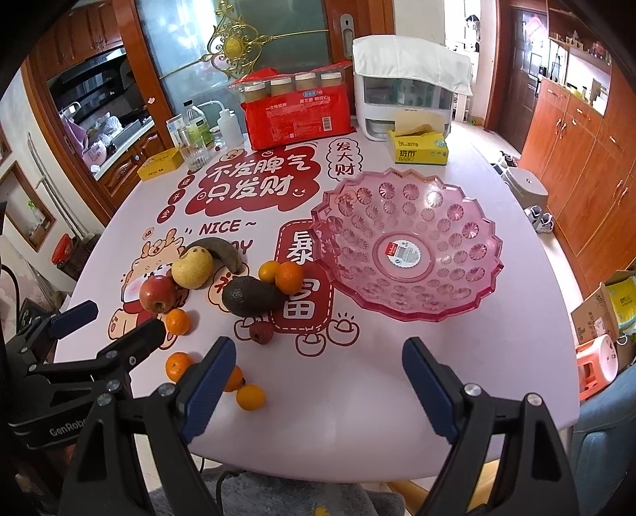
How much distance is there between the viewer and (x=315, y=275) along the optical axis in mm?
361

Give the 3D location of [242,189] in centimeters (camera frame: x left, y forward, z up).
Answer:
(17.4, 51.2, 19.1)

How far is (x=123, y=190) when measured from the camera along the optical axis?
3.887 ft

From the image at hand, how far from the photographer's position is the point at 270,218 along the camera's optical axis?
44.4 centimetres

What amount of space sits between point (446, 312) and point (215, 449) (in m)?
0.33

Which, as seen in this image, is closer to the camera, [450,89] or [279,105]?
[450,89]

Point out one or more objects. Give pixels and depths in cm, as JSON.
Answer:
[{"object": "empty pink fruit bowl", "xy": [457, 310], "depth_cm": 23.3}]

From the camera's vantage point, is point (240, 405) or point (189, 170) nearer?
point (240, 405)

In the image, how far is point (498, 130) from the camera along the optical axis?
206.0 centimetres

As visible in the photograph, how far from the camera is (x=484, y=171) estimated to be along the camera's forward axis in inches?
18.55

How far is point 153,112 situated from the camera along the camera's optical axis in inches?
23.49

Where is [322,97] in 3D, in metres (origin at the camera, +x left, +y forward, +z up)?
(-0.009, 0.506, 0.455)

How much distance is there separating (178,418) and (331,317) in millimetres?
266

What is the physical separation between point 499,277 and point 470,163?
35.2 centimetres

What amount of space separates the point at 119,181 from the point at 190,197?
1.26 metres

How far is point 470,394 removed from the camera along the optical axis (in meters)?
0.07

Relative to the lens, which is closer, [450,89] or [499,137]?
[450,89]

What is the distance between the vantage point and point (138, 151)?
1.27m
